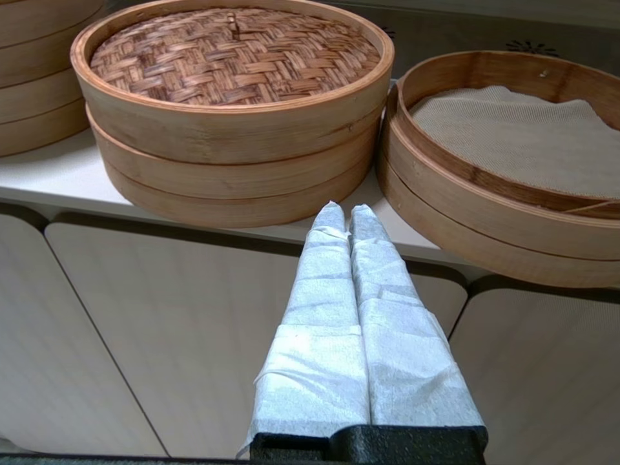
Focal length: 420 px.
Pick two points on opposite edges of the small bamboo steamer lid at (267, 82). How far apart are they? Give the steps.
Physical size: about 23.1 cm
Endpoints: (80, 82), (388, 82)
Apparent size = 388 - 80 = 308 px
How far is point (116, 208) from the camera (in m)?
0.379
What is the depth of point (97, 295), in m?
0.486
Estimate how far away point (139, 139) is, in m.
0.303
